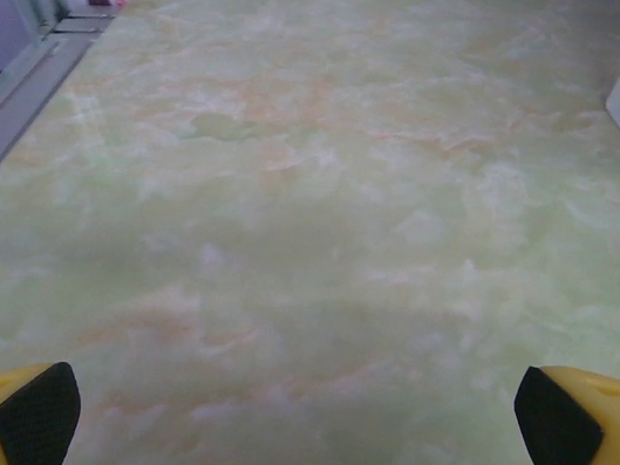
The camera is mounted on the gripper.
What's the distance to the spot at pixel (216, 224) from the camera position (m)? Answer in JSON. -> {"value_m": 0.222}
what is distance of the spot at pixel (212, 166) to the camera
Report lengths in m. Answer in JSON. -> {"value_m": 0.249}
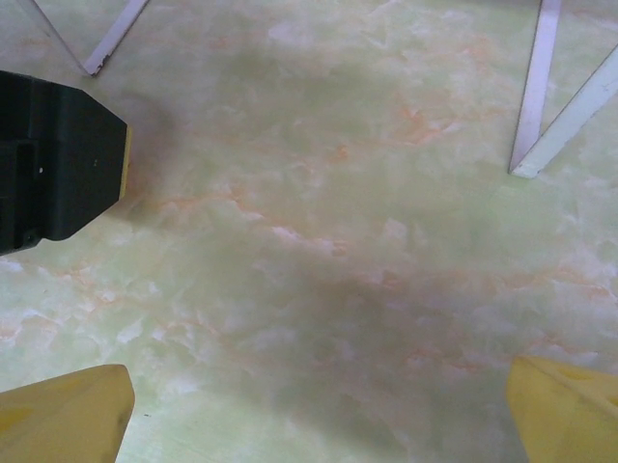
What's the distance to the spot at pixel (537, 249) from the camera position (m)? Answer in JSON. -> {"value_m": 0.193}
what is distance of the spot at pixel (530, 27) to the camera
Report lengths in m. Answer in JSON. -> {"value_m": 0.250}
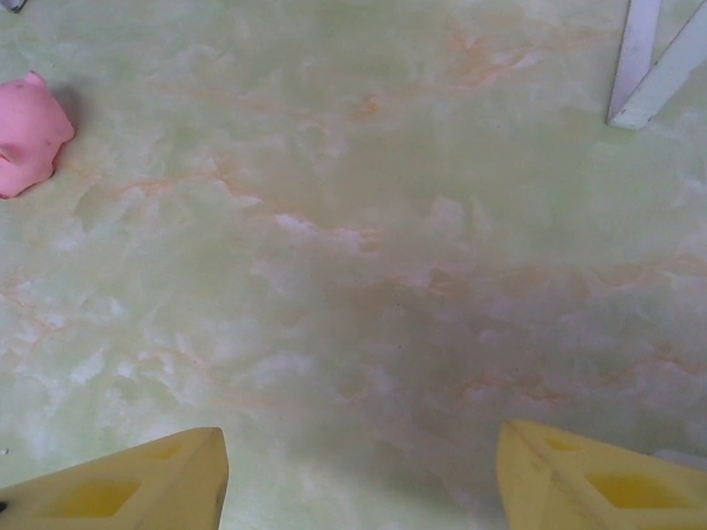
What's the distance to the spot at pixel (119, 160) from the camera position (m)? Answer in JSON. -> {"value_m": 0.198}
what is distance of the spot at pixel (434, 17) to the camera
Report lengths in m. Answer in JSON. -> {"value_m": 0.207}
